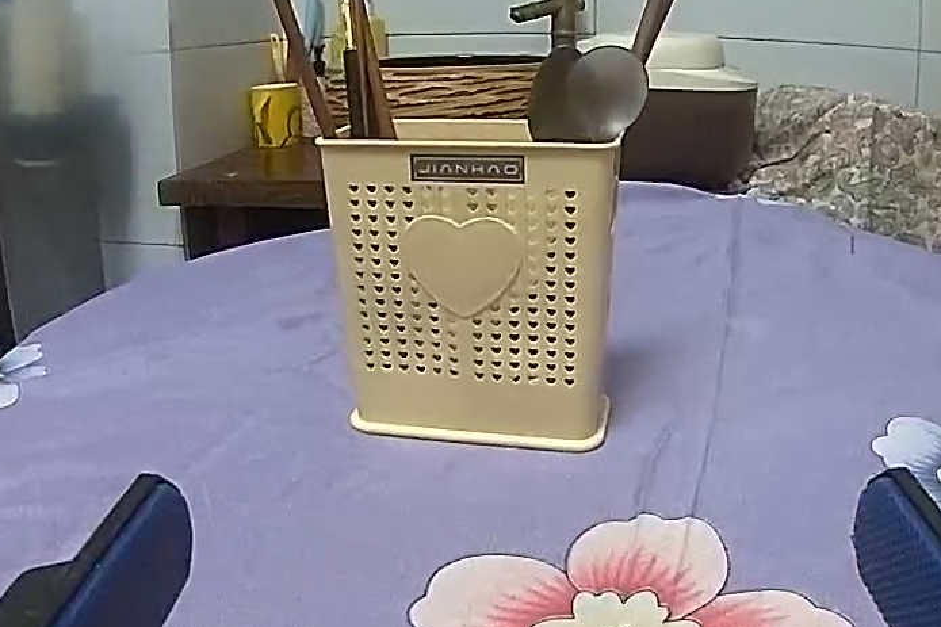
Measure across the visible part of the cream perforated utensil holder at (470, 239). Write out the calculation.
True span ≈ 13.1 cm
Edges: (337, 277), (608, 288)
Span in the image = √((608 - 337)² + (288 - 277)²) = 271 px
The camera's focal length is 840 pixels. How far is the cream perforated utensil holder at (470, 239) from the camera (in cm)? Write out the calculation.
Depth = focal length · true span / span in the image = 840 · 13.1 / 271 = 40.6 cm
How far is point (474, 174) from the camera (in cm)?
37.1
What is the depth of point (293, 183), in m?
1.090
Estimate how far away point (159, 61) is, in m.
1.134
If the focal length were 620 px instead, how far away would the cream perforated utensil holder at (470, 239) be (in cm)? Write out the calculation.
Depth = focal length · true span / span in the image = 620 · 13.1 / 271 = 30.0 cm
